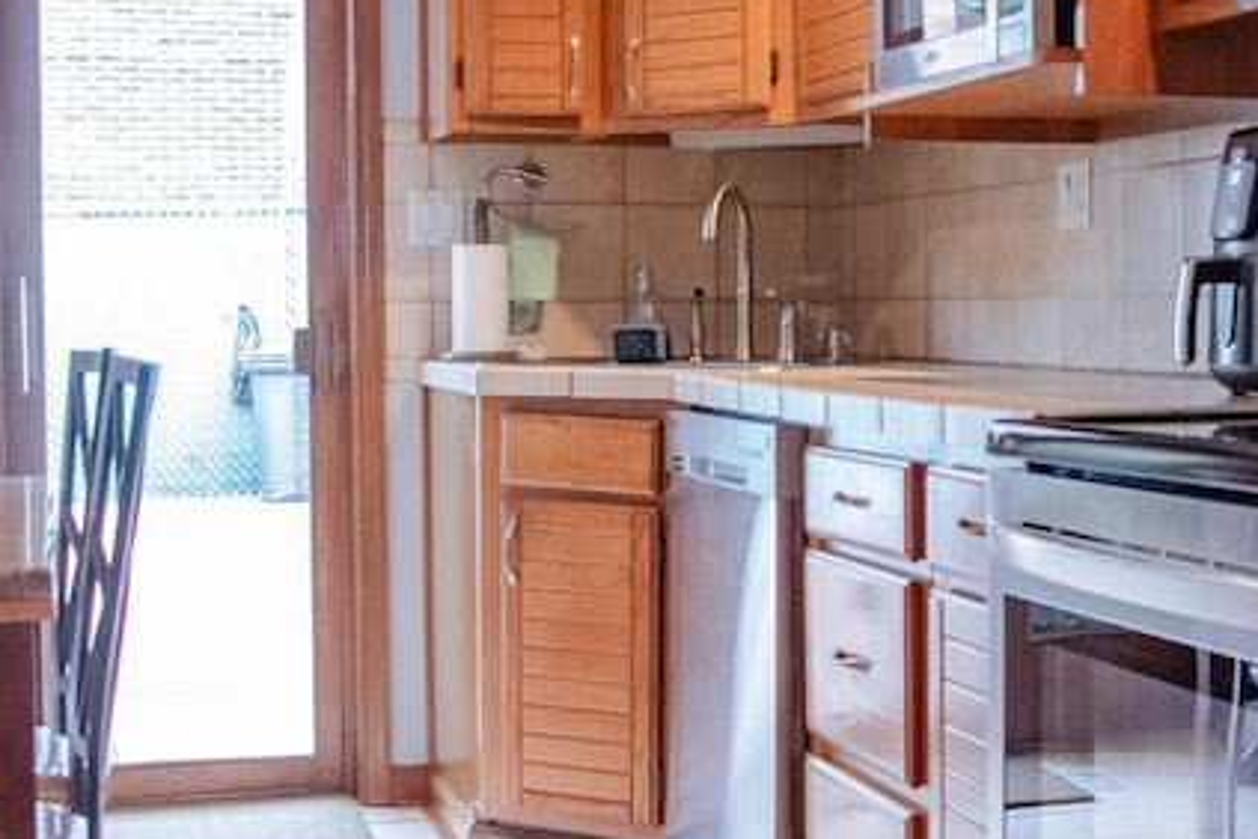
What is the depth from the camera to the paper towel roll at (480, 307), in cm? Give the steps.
Edges: (480, 243), (480, 358)
Physical size parallel to the image plane ≈ 22.9 cm
Apparent size = 358 - 243 = 115 px
Focal length ≈ 2060 px
Depth = focal length · physical size / apparent size = 2060 · 22.9 / 115 = 410.2 cm
